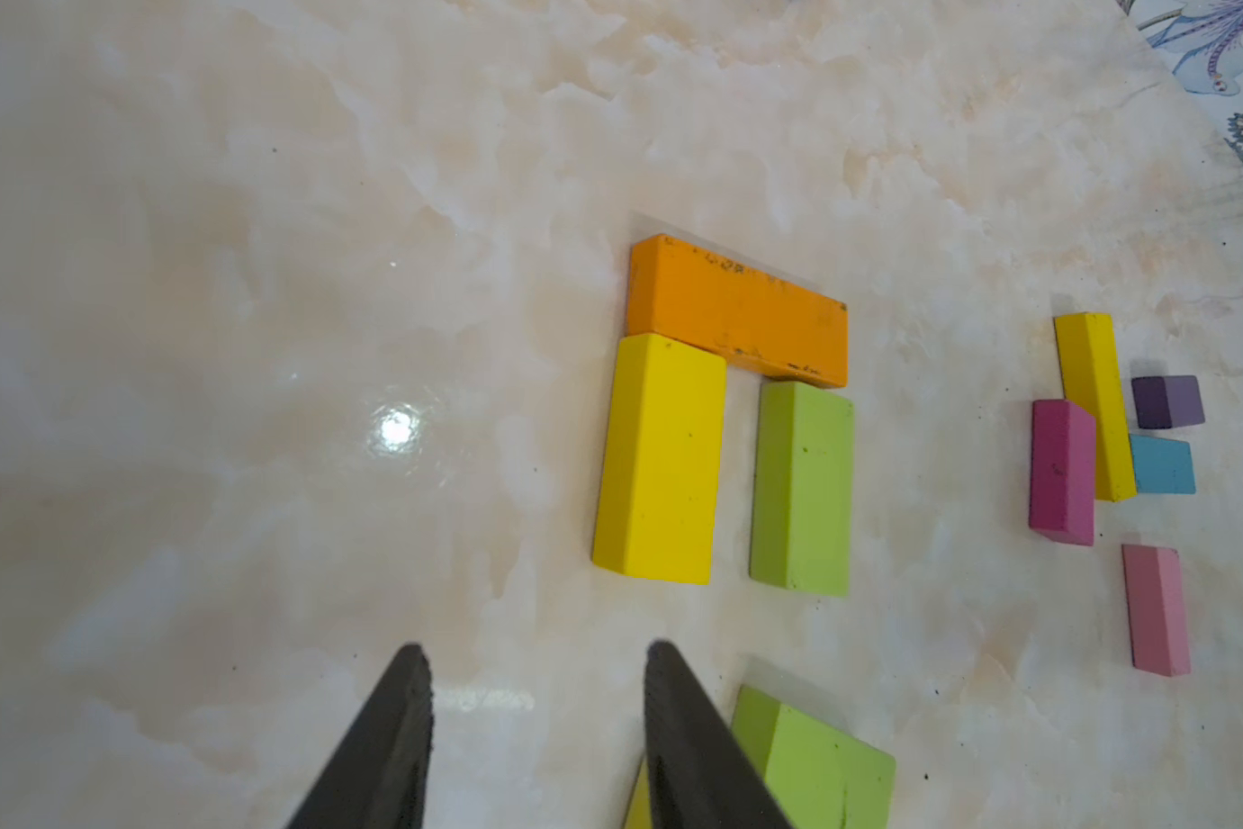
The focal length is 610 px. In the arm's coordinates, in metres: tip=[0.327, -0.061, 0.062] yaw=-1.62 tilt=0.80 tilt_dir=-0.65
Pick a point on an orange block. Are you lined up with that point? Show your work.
Orange block: pixel (702, 300)
Going straight down, the gripper lands at: (427, 606)
Offset right in the picture ≈ 0.077 m
Offset up in the picture ≈ 0.073 m
Picture right, in the arm's axes = (cos(yaw), sin(yaw)) = (cos(-1.62), sin(-1.62)) = (-0.049, -0.999)
Picture up, in the arm's axes = (-sin(yaw), cos(yaw)) = (0.999, -0.049)
Move = offset right · picture right + offset up · picture up = 0.077 · (-0.049, -0.999) + 0.073 · (0.999, -0.049) = (0.069, -0.081) m
Target = tip + move = (0.327, -0.061) + (0.069, -0.081) = (0.396, -0.142) m
Length of the move = √(0.069² + (-0.081)²) = 0.106 m
Lined up (within 0.02 m)? 0.106 ≥ 0.02, so no
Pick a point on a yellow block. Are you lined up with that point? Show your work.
Yellow block: pixel (666, 401)
Going straight down, the gripper lands at: (427, 606)
Offset right in the picture ≈ 0.061 m
Offset up in the picture ≈ 0.045 m
Picture right, in the arm's axes = (cos(yaw), sin(yaw)) = (cos(-1.62), sin(-1.62)) = (-0.049, -0.999)
Picture up, in the arm's axes = (-sin(yaw), cos(yaw)) = (0.999, -0.049)
Move = offset right · picture right + offset up · picture up = 0.061 · (-0.049, -0.999) + 0.045 · (0.999, -0.049) = (0.042, -0.063) m
Target = tip + move = (0.327, -0.061) + (0.042, -0.063) = (0.369, -0.124) m
Length of the move = √(0.042² + (-0.063)²) = 0.076 m
Lined up (within 0.02 m)? 0.076 ≥ 0.02, so no
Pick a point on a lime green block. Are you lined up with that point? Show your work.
Lime green block: pixel (804, 473)
Going straight down, the gripper lands at: (427, 606)
Offset right in the picture ≈ 0.116 m
Offset up in the picture ≈ 0.026 m
Picture right, in the arm's axes = (cos(yaw), sin(yaw)) = (cos(-1.62), sin(-1.62)) = (-0.049, -0.999)
Picture up, in the arm's axes = (-sin(yaw), cos(yaw)) = (0.999, -0.049)
Move = offset right · picture right + offset up · picture up = 0.116 · (-0.049, -0.999) + 0.026 · (0.999, -0.049) = (0.020, -0.117) m
Target = tip + move = (0.327, -0.061) + (0.020, -0.117) = (0.347, -0.178) m
Length of the move = √(0.020² + (-0.117)²) = 0.119 m
Lined up (within 0.02 m)? 0.119 ≥ 0.02, so no
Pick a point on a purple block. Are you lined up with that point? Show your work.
Purple block: pixel (1062, 431)
Going straight down, the gripper lands at: (427, 606)
Offset right in the picture ≈ 0.309 m
Offset up in the picture ≈ 0.039 m
Picture right, in the arm's axes = (cos(yaw), sin(yaw)) = (cos(-1.62), sin(-1.62)) = (-0.049, -0.999)
Picture up, in the arm's axes = (-sin(yaw), cos(yaw)) = (0.999, -0.049)
Move = offset right · picture right + offset up · picture up = 0.309 · (-0.049, -0.999) + 0.039 · (0.999, -0.049) = (0.024, -0.311) m
Target = tip + move = (0.327, -0.061) + (0.024, -0.311) = (0.351, -0.372) m
Length of the move = √(0.024² + (-0.311)²) = 0.312 m
Lined up (within 0.02 m)? 0.312 ≥ 0.02, so no
